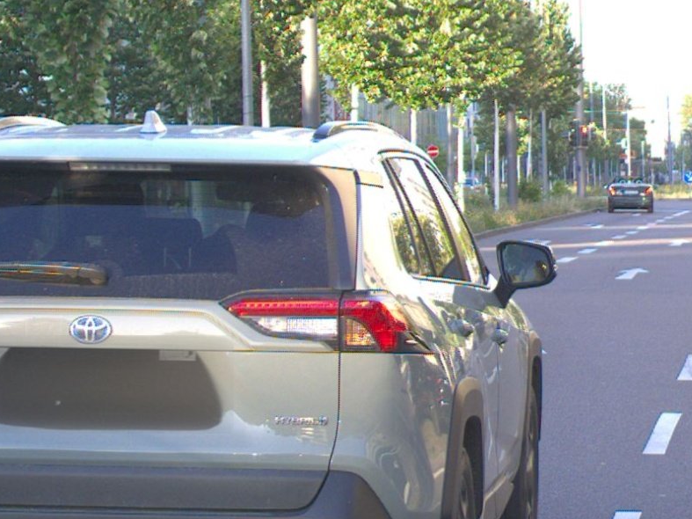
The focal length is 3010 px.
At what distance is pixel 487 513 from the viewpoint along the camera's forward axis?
8773 mm

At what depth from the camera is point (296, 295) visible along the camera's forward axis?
7.59 metres

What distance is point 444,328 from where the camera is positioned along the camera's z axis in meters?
8.57

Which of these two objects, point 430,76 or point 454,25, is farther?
point 454,25

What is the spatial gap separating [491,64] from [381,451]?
60.3 metres

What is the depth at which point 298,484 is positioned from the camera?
7.47 m

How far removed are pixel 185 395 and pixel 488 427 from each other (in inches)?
62.0

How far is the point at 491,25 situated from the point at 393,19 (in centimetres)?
1023

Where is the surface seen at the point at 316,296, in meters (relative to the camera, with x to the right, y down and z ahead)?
(-0.07, 0.09, 7.69)

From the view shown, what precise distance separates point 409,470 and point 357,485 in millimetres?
196

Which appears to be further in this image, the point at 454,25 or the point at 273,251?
the point at 454,25

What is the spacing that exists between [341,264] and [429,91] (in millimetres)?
50007

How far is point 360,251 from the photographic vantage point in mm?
7932

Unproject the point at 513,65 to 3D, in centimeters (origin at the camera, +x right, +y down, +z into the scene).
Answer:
(428, -493, 7707)

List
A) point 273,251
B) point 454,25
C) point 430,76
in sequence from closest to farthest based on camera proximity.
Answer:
point 273,251, point 430,76, point 454,25

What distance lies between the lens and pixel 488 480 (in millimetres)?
8717

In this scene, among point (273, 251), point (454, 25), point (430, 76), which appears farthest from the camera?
point (454, 25)

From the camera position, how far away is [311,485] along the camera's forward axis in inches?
295

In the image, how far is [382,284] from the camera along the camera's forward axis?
7.92 metres

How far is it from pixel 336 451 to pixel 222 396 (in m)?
0.31

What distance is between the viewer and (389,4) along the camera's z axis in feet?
186

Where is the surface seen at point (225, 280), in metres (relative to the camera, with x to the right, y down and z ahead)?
(-0.37, 0.06, 9.20)

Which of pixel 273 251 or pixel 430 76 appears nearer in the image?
pixel 273 251
